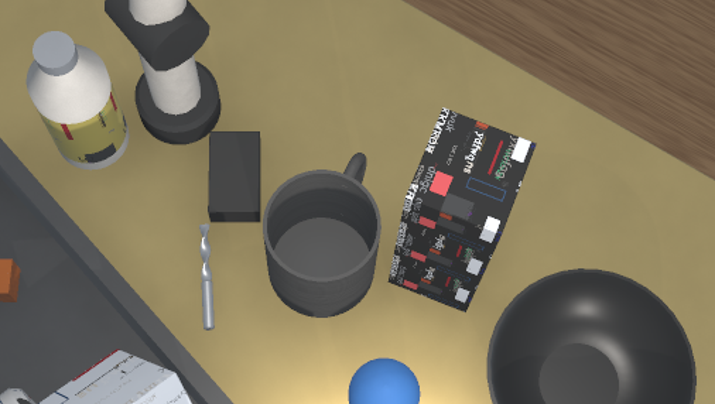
<question>Camera distance of point (102, 328)?
(1) 98.5 centimetres
(2) 189.3 centimetres</question>
<answer>1</answer>
<question>What is the depth value of point (636, 352)?
(1) 28.8 centimetres
(2) 53.2 centimetres
(3) 15.6 centimetres
(4) 98.4 centimetres</question>
<answer>4</answer>
<question>Give the depth of point (226, 264) relative to the camera.
(1) 101.0 centimetres
(2) 188.2 centimetres
(3) 54.2 centimetres</question>
<answer>1</answer>
<question>I want to know how far point (533, 290) is from the camera.
(1) 206.8 centimetres
(2) 96.2 centimetres</question>
<answer>2</answer>
<question>Looking at this photo, what's the depth of point (247, 192)?
(1) 100.2 centimetres
(2) 244.3 centimetres
(3) 381.4 centimetres
(4) 156.5 centimetres</question>
<answer>1</answer>
<question>How big is the depth gap between point (153, 260) and point (120, 287)?
(1) 1.4 centimetres
(2) 13.2 centimetres
(3) 6.2 centimetres
(4) 2.9 centimetres</question>
<answer>2</answer>
